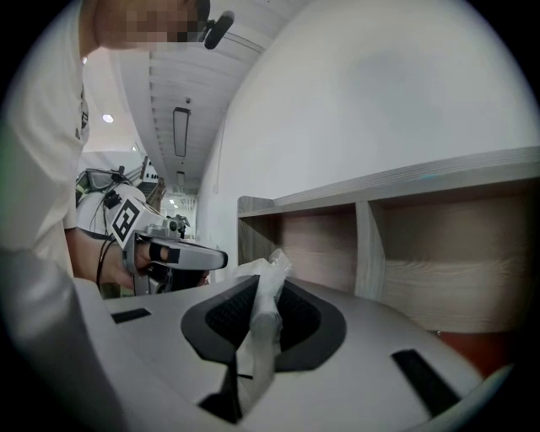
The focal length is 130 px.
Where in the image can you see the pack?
[263, 325]

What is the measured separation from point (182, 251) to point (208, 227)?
166.6 cm

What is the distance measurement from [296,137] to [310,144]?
0.073m

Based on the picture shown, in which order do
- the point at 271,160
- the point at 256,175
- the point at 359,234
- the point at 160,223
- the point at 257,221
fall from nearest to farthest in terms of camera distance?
the point at 359,234, the point at 160,223, the point at 257,221, the point at 271,160, the point at 256,175

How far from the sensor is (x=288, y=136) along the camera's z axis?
400 mm

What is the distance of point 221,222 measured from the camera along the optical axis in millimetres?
1057

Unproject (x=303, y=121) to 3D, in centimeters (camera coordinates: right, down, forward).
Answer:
(10.1, -29.1, 34.2)

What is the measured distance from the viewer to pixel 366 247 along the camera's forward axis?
98mm

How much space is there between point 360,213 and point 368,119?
24.7cm

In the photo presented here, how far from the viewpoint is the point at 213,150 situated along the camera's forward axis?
1.852 meters

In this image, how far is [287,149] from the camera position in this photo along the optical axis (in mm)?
402

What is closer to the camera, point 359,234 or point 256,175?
point 359,234

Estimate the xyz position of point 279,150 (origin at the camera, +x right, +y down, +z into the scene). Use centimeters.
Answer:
(3.1, -23.0, 43.6)

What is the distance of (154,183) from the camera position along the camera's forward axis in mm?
2966

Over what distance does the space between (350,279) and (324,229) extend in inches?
4.81

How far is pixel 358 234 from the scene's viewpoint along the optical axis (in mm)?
106

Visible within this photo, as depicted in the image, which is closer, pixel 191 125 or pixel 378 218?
pixel 378 218

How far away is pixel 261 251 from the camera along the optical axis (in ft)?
1.264
